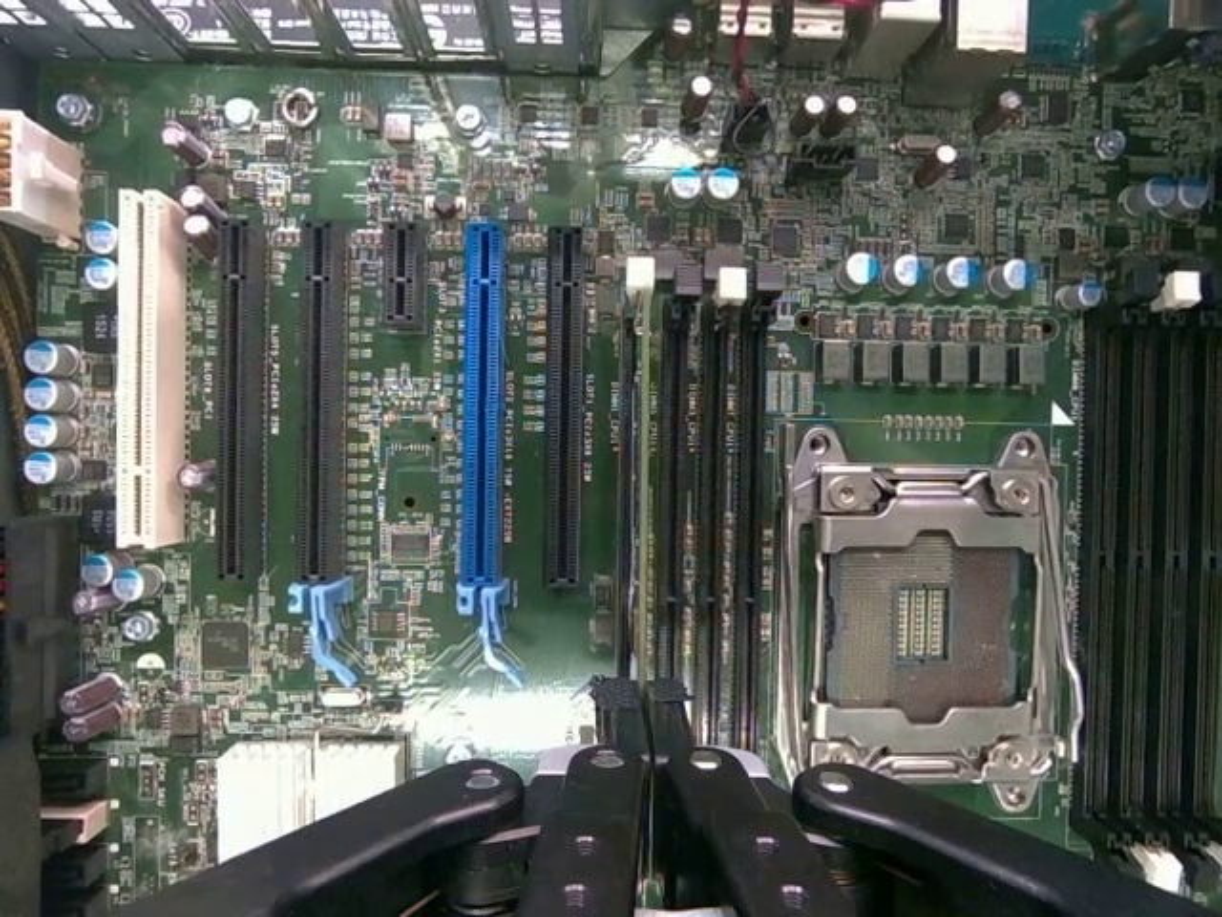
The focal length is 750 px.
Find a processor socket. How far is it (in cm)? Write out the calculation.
Location: (923, 616)
Opposite edges: (926, 779), (935, 466)
Apparent span = √((935 - 926)² + (779 - 466)²) = 313 px
Physical span ≈ 8.2 cm
Depth = focal length · physical span / apparent span = 750 · 8.2 / 313 = 19.6 cm
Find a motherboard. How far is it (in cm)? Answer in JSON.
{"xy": [468, 400], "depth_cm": 18.8}
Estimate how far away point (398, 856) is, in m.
0.084
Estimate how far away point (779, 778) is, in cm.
19.8
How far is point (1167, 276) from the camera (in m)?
0.186
